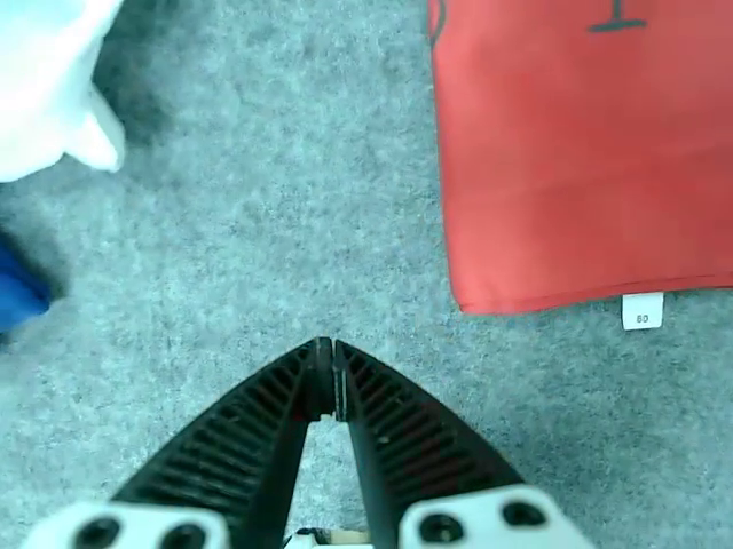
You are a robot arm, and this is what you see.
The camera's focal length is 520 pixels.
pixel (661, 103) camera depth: 18.4 centimeters
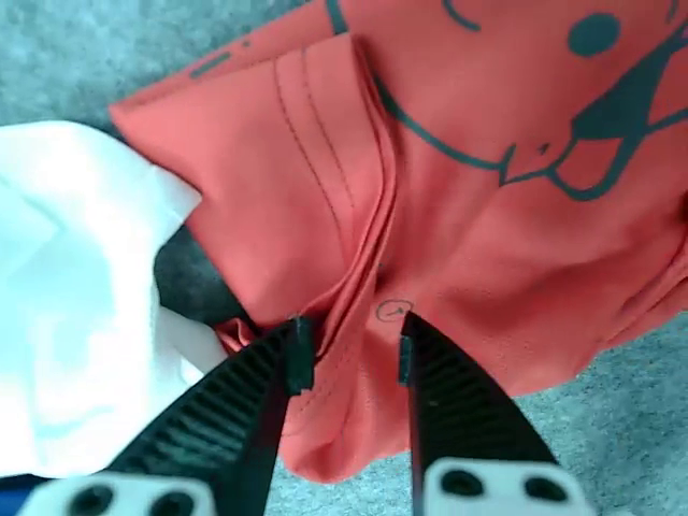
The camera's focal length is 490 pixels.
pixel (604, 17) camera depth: 10.8 centimeters
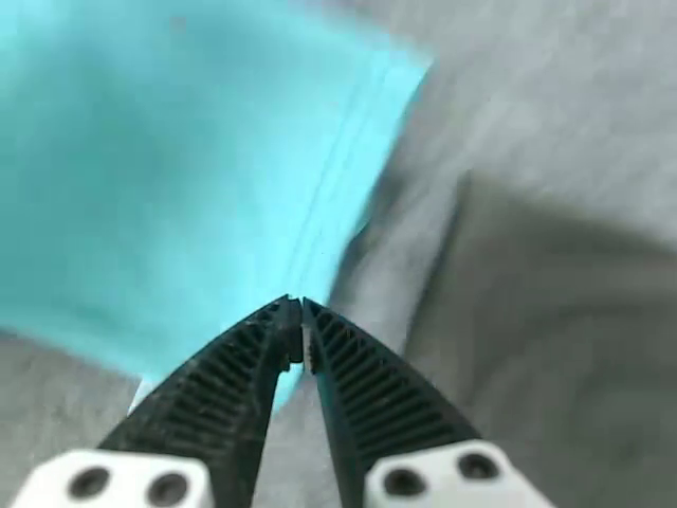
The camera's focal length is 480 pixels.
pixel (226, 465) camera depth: 7.9 centimeters
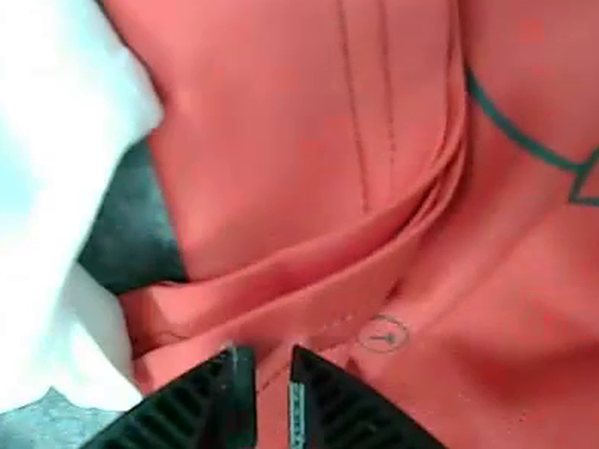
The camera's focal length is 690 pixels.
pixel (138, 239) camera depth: 15.2 centimeters
